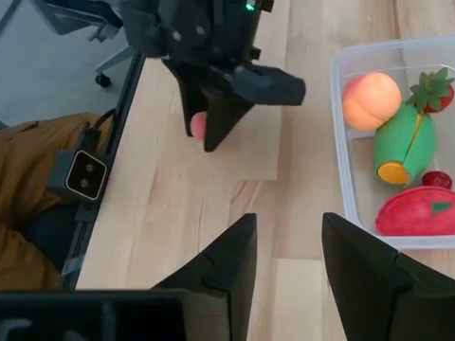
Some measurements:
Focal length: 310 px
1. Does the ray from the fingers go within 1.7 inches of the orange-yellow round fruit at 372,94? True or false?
False.
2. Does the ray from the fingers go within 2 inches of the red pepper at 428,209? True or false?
False.
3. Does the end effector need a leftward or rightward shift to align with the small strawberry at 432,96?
right
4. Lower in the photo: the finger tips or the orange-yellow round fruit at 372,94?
The finger tips.
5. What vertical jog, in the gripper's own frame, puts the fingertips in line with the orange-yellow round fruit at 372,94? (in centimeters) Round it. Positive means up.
3
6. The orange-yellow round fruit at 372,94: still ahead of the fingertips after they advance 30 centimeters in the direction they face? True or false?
False.
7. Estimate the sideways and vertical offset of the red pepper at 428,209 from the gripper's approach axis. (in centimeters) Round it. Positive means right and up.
[11, -5]
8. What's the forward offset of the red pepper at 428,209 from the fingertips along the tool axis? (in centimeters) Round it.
11
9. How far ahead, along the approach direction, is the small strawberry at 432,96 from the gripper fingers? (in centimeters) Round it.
18
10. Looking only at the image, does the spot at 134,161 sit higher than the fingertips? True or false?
True.
